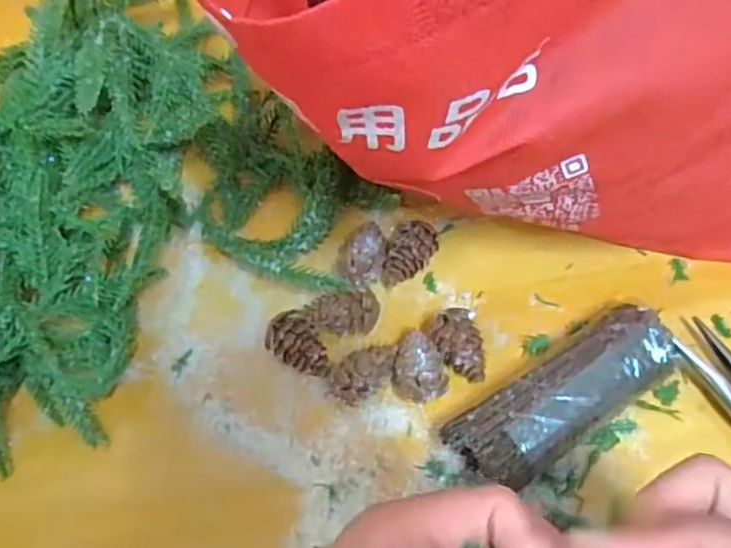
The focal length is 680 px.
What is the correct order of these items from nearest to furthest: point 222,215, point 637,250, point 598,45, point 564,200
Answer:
point 598,45
point 564,200
point 637,250
point 222,215

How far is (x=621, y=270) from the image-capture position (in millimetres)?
338

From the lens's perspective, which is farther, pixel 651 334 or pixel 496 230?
pixel 496 230

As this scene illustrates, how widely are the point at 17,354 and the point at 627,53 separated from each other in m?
0.281

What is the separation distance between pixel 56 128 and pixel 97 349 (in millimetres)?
122

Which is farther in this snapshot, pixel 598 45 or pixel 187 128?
pixel 187 128

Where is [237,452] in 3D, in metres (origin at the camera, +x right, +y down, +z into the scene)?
(-0.058, 0.081, 0.313)

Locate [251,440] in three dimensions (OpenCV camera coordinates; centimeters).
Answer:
(-5.2, 7.6, 31.5)

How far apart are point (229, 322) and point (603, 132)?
20.1 centimetres

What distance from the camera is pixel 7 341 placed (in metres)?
0.304

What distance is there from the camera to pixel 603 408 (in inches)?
11.37

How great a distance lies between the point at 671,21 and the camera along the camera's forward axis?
239 mm

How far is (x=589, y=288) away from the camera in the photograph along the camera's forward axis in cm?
33.7

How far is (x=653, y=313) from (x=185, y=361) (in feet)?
0.733

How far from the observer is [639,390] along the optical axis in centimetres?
29.4

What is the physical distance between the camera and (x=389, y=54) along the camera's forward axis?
0.574 feet

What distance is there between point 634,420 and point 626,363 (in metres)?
0.029

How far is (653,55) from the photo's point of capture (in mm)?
243

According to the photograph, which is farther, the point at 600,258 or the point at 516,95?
the point at 600,258

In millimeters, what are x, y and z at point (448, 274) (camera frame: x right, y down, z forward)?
(43, 0, 348)

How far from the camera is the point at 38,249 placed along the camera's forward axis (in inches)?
12.78

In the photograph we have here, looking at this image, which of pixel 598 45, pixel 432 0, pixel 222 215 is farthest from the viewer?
pixel 222 215

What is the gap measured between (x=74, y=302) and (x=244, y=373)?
0.277ft
